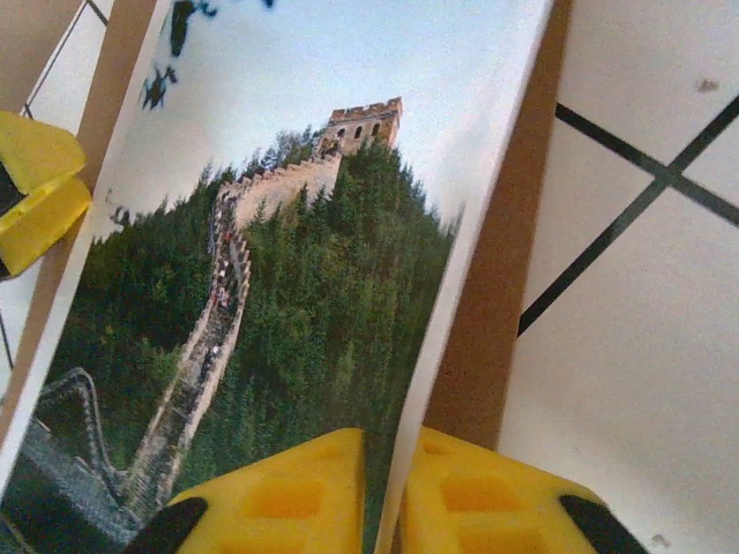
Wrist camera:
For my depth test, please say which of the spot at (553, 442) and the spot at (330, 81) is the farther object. the spot at (330, 81)
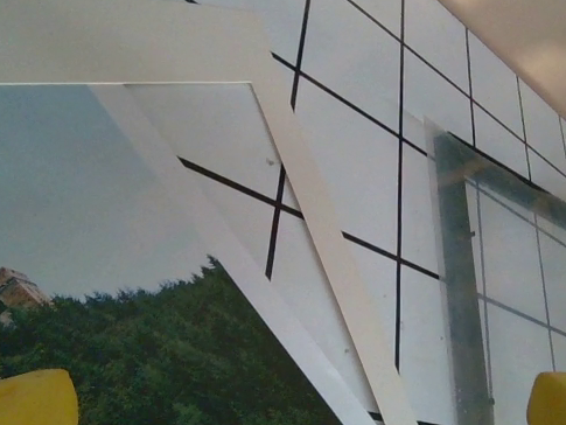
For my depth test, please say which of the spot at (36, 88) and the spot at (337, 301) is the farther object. the spot at (337, 301)
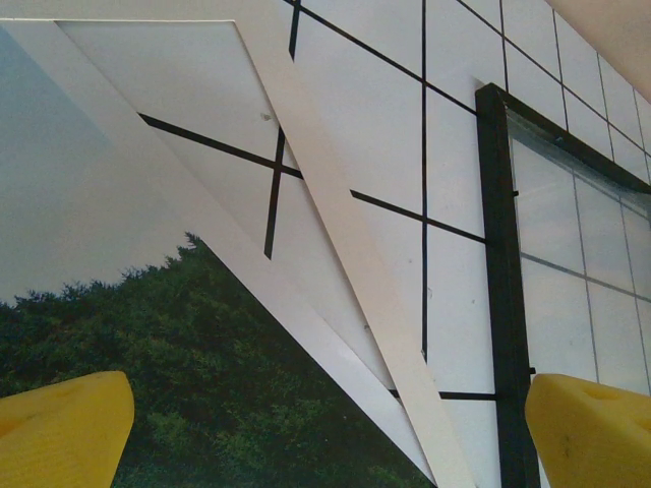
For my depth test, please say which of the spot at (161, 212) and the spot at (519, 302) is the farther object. the spot at (519, 302)
